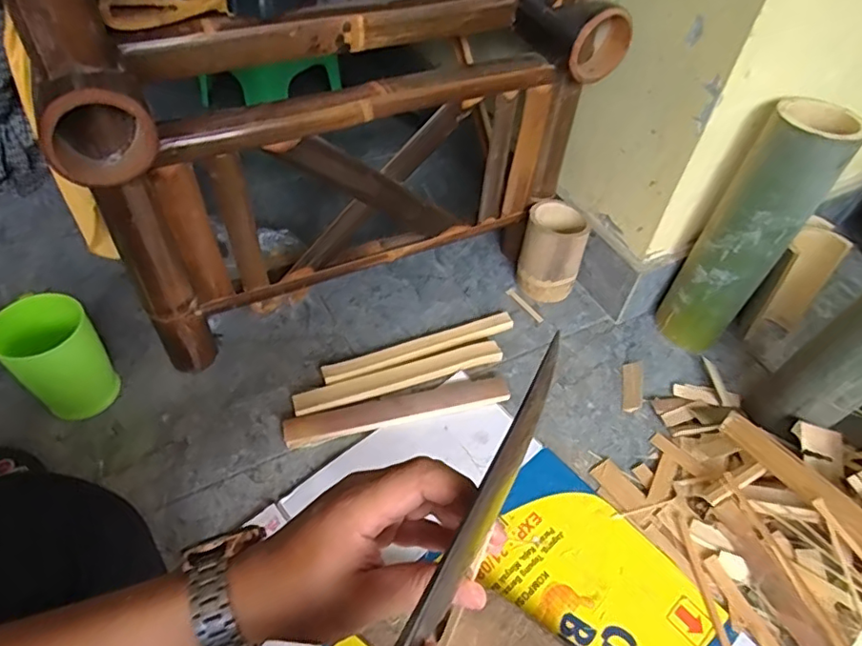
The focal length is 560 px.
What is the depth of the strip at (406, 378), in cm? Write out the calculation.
Edge pixels: (293, 407), (500, 348)
Actual span ~ 27.4 cm
Span in the image = sqrt((500 - 293)**2 + (407 - 348)**2) = 215 px
Depth = focal length * actual span / span in the image = 560 * 27.4 / 215 = 71.4 cm
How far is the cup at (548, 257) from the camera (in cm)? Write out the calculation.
Edge pixels: (562, 201), (539, 303)
Actual span ~ 15.1 cm
Span in the image = sqrt((562 - 539)**2 + (303 - 201)**2) = 105 px
Depth = focal length * actual span / span in the image = 560 * 15.1 / 105 = 80.5 cm
